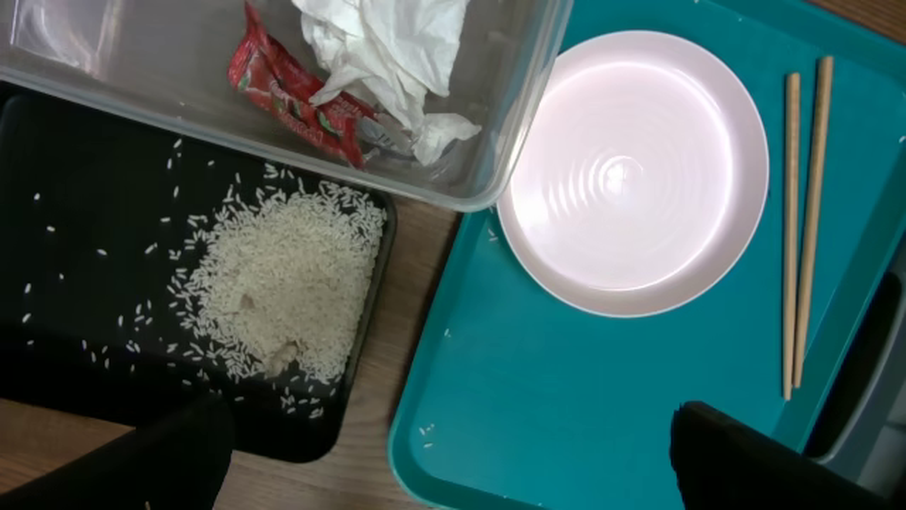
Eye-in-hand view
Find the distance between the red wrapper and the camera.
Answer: Roughly 9.9 inches from the viewpoint.
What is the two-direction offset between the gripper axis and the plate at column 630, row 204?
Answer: The in-plane displacement from the gripper axis to the plate at column 630, row 204 amounts to 4.8 inches right and 1.5 inches down.
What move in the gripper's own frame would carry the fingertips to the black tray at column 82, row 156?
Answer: Move the gripper 9.5 inches left, 0.0 inches up and 8.7 inches forward.
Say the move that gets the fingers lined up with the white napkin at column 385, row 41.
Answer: Approximately 1.5 inches left and 2.6 inches up.
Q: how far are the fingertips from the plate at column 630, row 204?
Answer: About 10.6 inches.
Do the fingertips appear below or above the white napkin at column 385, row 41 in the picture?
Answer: The fingertips appear below the white napkin at column 385, row 41 in the picture.
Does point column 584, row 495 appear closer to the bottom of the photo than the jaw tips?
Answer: Yes.
